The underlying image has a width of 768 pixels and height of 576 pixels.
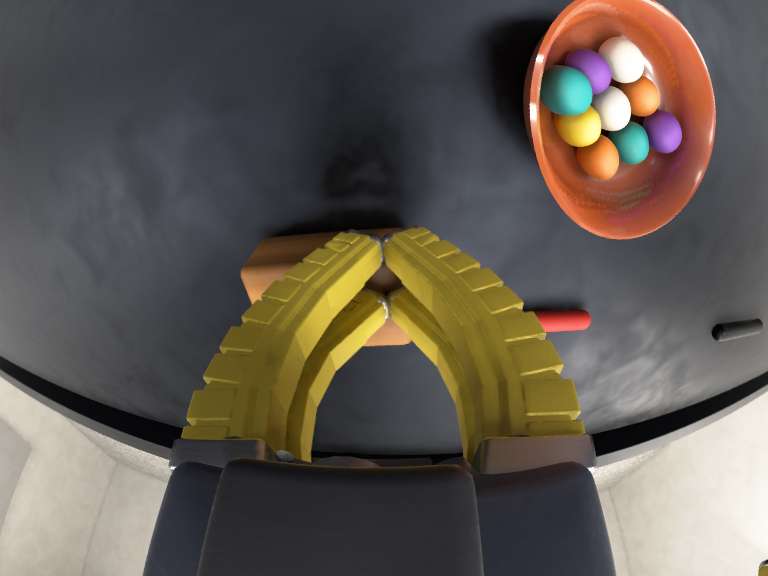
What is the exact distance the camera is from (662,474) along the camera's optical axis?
306.5 cm

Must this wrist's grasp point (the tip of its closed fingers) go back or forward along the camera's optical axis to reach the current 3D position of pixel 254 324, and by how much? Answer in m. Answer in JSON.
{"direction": "back", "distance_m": 0.056}

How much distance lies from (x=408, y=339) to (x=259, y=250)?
0.098 metres

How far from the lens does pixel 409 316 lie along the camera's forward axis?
0.438 feet

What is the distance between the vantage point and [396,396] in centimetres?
27.8

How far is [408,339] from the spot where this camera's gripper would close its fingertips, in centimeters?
4.9

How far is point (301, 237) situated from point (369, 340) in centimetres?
7.0

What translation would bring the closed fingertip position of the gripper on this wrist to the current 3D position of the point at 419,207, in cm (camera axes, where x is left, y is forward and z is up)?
(-1.9, 2.0, 3.7)

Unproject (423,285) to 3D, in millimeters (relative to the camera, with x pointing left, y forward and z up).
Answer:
(-14, 107, 1)

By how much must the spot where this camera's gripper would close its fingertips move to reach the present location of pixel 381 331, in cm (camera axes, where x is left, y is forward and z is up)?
(0.2, 2.5, -3.1)

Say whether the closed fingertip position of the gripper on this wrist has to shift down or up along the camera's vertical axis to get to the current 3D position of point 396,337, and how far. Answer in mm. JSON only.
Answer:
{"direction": "down", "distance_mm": 35}

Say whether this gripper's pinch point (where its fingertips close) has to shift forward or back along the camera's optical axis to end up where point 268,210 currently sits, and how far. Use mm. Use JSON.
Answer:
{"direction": "forward", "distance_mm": 22}

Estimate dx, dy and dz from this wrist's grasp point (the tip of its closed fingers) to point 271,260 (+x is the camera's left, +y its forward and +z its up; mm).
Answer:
(59, 7, 7)

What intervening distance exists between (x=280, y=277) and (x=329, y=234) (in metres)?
0.039

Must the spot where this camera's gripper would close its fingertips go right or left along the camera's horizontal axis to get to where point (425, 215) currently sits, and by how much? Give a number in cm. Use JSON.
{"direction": "right", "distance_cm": 2.2}

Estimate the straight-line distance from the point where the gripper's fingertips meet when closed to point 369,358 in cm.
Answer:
11.7

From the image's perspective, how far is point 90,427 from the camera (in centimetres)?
36.9

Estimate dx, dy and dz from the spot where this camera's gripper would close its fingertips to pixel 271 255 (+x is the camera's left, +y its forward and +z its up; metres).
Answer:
(0.061, 0.011, 0.010)

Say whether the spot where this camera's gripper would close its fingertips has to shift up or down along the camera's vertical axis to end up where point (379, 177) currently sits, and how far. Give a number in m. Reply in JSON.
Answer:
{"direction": "up", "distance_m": 0.051}

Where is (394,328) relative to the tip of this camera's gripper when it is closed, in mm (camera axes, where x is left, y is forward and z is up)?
(-5, 23, -29)
